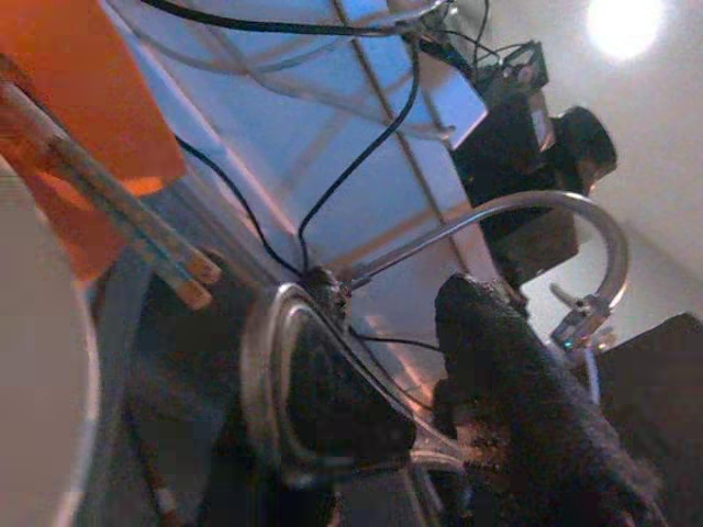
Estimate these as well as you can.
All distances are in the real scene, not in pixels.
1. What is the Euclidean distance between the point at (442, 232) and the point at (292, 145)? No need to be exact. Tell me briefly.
It's about 19 cm.
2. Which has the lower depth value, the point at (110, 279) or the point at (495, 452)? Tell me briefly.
Closer: the point at (495, 452)
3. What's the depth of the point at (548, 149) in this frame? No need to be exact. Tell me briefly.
The camera is 65 cm from the point at (548, 149).
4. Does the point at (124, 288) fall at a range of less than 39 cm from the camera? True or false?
true
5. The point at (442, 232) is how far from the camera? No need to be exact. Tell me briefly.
50 cm, roughly.
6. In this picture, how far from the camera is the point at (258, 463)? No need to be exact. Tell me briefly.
Somewhere near 7 cm.
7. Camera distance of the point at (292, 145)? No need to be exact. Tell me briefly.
The depth is 46 cm.
